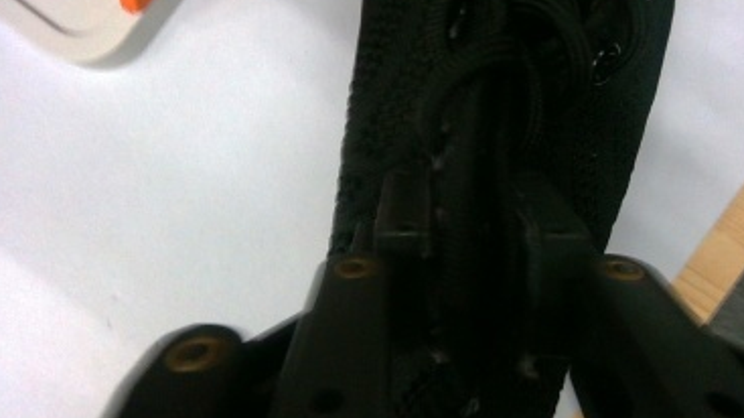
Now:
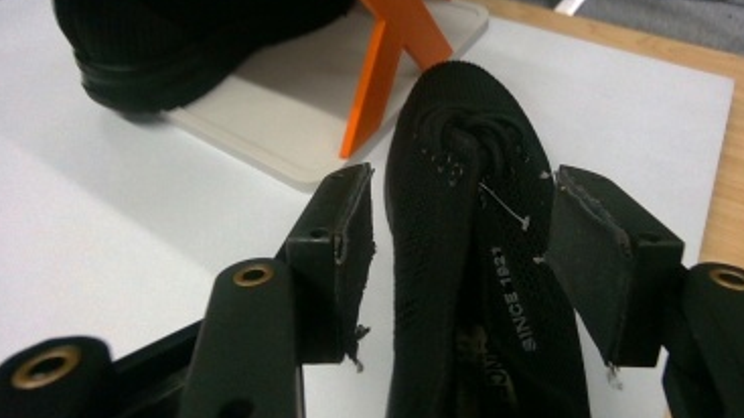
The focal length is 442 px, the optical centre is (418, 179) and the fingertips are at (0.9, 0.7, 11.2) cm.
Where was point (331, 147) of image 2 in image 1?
out of view
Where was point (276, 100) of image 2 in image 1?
out of view
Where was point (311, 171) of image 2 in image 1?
[75, 35]
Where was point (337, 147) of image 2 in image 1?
out of view
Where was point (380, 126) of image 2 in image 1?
out of view
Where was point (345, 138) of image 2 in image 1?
out of view
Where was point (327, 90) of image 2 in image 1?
out of view
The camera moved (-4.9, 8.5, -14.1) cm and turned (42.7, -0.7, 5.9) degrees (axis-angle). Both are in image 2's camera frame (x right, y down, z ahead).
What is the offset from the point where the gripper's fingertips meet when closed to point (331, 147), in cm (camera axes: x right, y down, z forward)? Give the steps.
Match in image 1: out of view, so can't triangulate
Estimated depth ≈ 30.4 cm
Right of the camera = (x - centre x) · depth / focal length = (331 - 418) · 30.4 / 442 = -6.0 cm
Down from the camera = (y - centre y) · depth / focal length = (147 - 179) · 30.4 / 442 = -2.2 cm
Offset = (right, down, depth) - fingertips = (-6.0, -2.2, 30.4) - (0.9, 0.7, 11.2) = (-6.9, -2.9, 19.2) cm
Is that point where the fingertips would close? no
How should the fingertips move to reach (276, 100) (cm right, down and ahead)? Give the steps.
Match in image 1: out of view, so can't triangulate
Estimated depth ≈ 34.1 cm
Right of the camera = (x - centre x) · depth / focal length = (276 - 418) · 34.1 / 442 = -11.0 cm
Down from the camera = (y - centre y) · depth / focal length = (100 - 179) · 34.1 / 442 = -6.1 cm
Offset = (right, down, depth) - fingertips = (-11.0, -6.1, 34.1) - (0.9, 0.7, 11.2) = (-11.9, -6.8, 22.9) cm
Is that point where the fingertips would close? no
